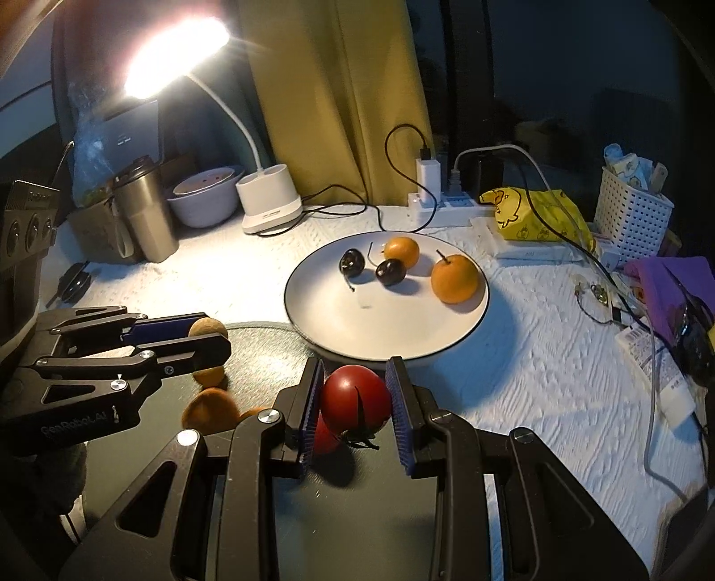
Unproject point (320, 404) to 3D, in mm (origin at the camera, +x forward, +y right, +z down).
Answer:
(102, -13, 44)

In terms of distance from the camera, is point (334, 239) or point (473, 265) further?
point (334, 239)

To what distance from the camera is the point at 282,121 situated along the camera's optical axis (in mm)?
360

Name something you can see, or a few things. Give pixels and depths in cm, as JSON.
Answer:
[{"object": "glossy red tomato", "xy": [355, 397], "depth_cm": 9.6}]

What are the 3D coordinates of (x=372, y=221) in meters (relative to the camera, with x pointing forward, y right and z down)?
(0.391, 0.027, -0.104)

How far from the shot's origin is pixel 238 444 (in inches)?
2.48

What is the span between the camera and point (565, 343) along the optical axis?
0.611 ft

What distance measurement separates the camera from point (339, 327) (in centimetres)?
23.1

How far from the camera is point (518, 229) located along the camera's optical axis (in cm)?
26.3

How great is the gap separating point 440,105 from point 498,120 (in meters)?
0.10

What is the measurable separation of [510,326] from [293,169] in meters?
0.40

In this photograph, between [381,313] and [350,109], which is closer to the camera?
[381,313]

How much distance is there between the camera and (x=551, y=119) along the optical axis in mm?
317

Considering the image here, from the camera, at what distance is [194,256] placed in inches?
14.55

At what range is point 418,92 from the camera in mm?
276

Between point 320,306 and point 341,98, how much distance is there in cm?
29.4

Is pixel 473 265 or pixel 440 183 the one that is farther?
pixel 440 183

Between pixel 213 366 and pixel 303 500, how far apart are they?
9.6cm
